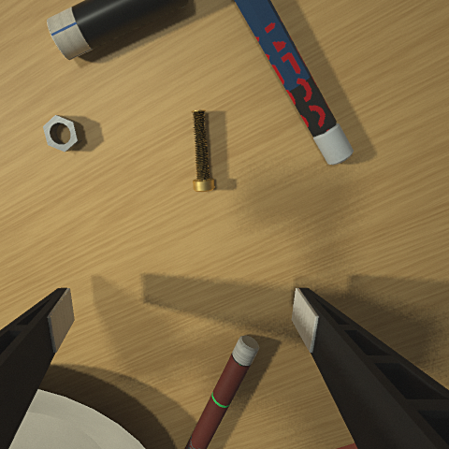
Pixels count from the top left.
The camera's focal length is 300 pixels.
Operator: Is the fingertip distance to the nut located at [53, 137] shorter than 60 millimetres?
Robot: No
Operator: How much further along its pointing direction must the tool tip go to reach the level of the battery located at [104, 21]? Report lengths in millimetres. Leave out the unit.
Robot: 10
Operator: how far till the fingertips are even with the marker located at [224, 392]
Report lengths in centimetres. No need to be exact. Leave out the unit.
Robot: 1
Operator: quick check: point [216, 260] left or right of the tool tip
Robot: right
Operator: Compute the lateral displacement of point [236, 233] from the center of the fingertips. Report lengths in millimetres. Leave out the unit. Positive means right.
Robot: 25
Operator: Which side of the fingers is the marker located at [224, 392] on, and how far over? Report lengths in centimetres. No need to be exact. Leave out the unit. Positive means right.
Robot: 2
